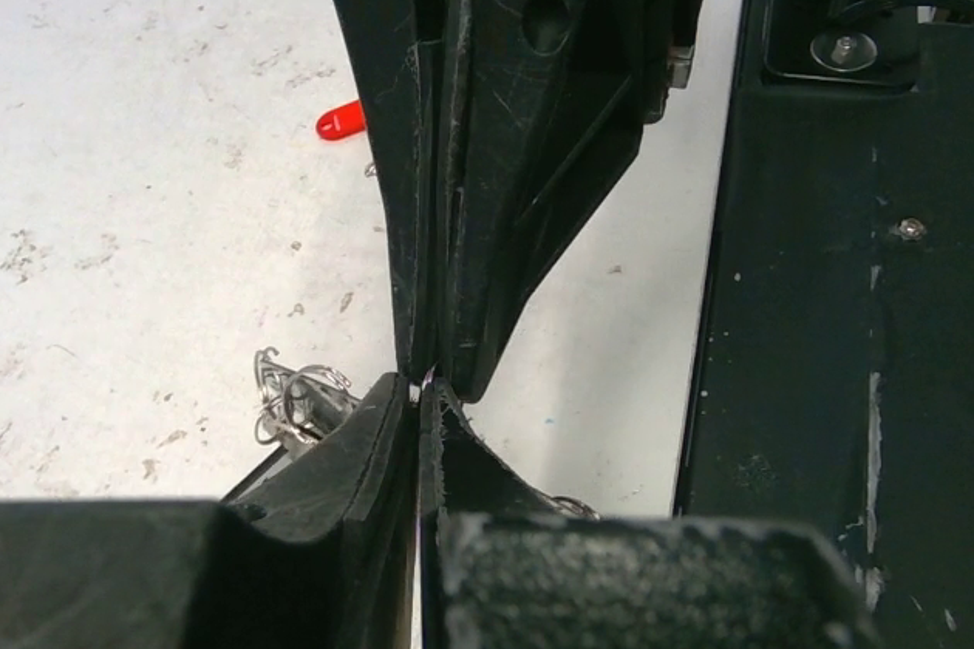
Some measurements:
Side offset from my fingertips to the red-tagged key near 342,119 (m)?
0.052 m to the left
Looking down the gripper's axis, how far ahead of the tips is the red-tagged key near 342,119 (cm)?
23.4 cm
